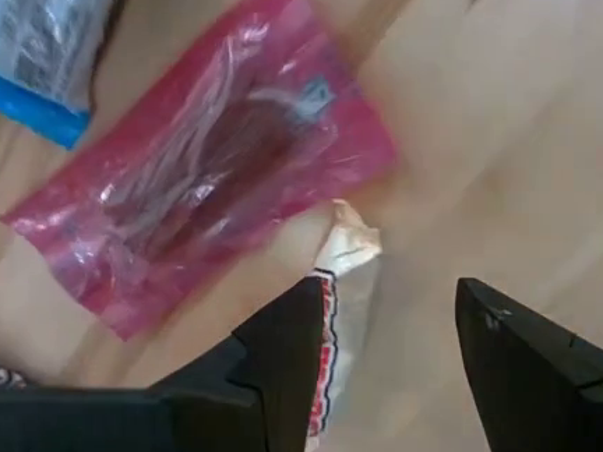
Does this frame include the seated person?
nope
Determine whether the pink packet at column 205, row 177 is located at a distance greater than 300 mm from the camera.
nope
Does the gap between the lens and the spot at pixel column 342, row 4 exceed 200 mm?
nope
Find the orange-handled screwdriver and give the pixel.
This photo doesn't show any orange-handled screwdriver.
